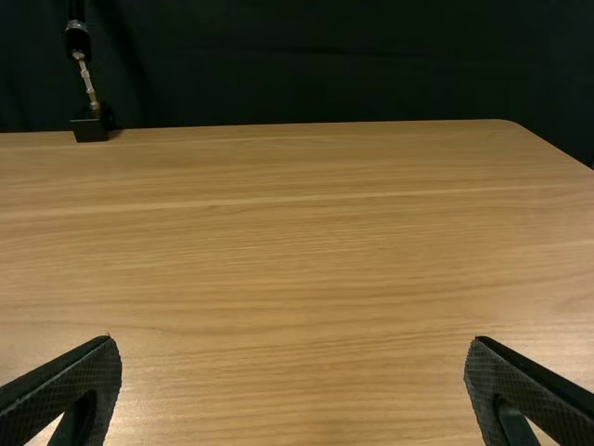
Q: In this picture, how far from the camera is the surface at column 241, row 109, in centimeters?
A: Around 66.0 cm.
Q: Can you estimate how far the surface at column 241, row 109 is from the surface at column 214, row 359, in centimeters?
A: Around 51.2 cm.
Q: what depth is the surface at column 458, row 121 at
(Unit: centimeters)
A: Around 62.1 cm.
Q: Give an estimate of the distance between the surface at column 524, row 386 and the surface at column 122, row 87. (Unit: centimeters)
A: Around 71.1 cm.
